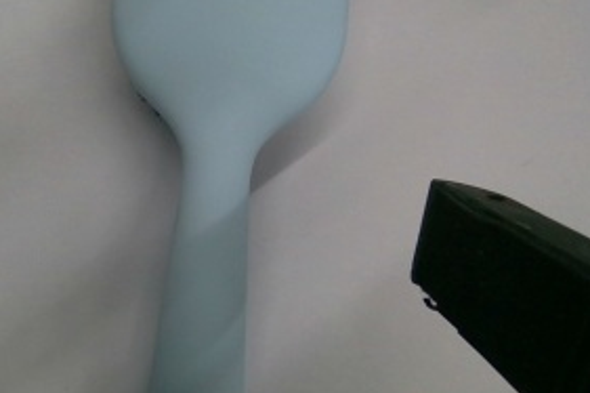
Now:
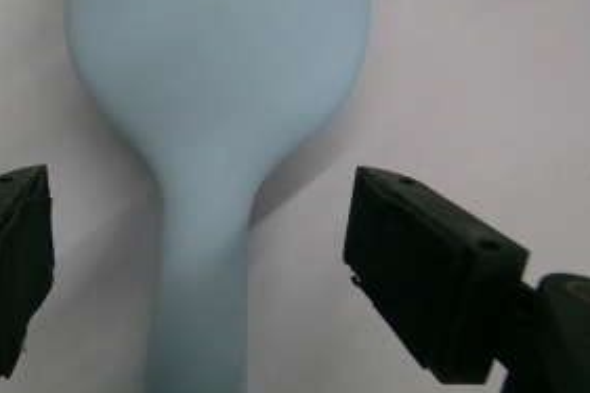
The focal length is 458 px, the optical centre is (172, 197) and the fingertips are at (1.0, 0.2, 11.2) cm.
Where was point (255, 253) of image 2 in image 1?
[251, 216]
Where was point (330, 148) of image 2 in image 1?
[315, 133]
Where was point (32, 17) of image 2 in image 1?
[76, 16]
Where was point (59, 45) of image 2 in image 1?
[98, 40]
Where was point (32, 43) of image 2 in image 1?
[75, 37]
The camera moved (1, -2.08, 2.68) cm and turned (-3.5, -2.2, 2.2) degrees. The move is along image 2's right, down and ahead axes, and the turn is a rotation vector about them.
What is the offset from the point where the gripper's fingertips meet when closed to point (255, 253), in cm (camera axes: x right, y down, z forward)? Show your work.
Match in image 1: (251, 216)
Lens distortion: small
Without the rotation = (251, 216) rotated by (3.5, 2.2, -2.2) degrees = (269, 185)
Shift in y = 185 - 253 = -68 px
Pixels from centre = 185 - 197 = -12 px
Depth = (focal length * move down - pixels from centre * move ahead) / shift = (458 * (-2.08) - (-12) * 2.68) / (-68) = (-952.64 - (-32.16)) / (-68) = -920.48 / (-68) = 13.5 cm
Right of the camera = (x - centre x) * depth / focal length = (255 - 172) * 13.5 / 458 = 2.4 cm
Down from the camera = (y - centre y) * depth / focal length = (253 - 197) * 13.5 / 458 = 1.7 cm
From the fingertips = (right, down, depth) - fingertips = (2.4, 1.7, 13.5) - (1.0, 0.2, 11.2) = (1.4, 1.5, 2.3) cm
Would the fingertips close on that exact spot? no
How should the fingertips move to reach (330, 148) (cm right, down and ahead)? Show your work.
Match in image 1: (315, 133)
Lens distortion: small
Without the rotation = (315, 133) rotated by (3.5, 2.2, -2.2) degrees = (333, 97)
Shift in y = 97 - 148 = -51 px
Pixels from centre = 97 - 197 = -100 px
Depth = (focal length * move down - pixels from centre * move ahead) / shift = (458 * (-2.08) - (-100) * 2.68) / (-51) = (-952.64 - (-268)) / (-51) = -684.64 / (-51) = 13.4 cm
Right of the camera = (x - centre x) * depth / focal length = (330 - 172) * 13.4 / 458 = 4.6 cm
Down from the camera = (y - centre y) * depth / focal length = (148 - 197) * 13.4 / 458 = -1.4 cm
From the fingertips = (right, down, depth) - fingertips = (4.6, -1.4, 13.4) - (1.0, 0.2, 11.2) = (3.6, -1.6, 2.2) cm
Would the fingertips close on that exact spot? no
